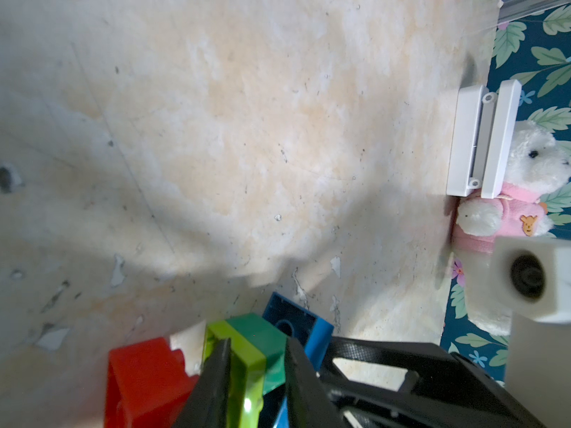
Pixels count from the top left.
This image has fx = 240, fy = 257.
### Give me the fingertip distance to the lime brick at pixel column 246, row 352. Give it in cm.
0.6

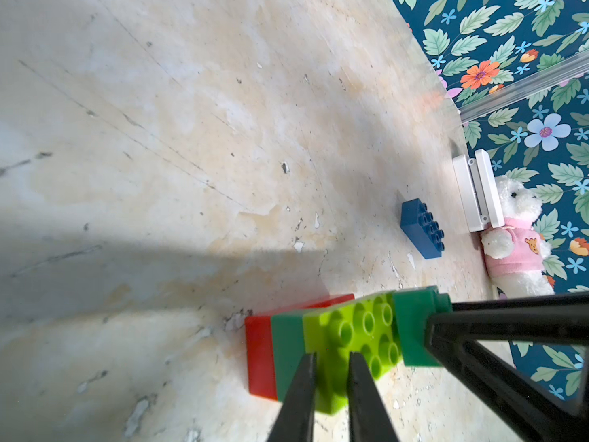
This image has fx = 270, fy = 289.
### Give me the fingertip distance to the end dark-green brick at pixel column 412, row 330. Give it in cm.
4.0

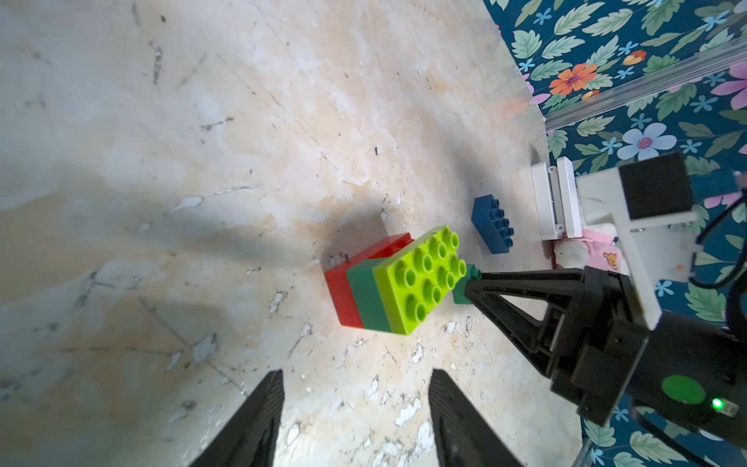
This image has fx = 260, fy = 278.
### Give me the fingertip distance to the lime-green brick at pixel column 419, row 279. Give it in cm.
5.4

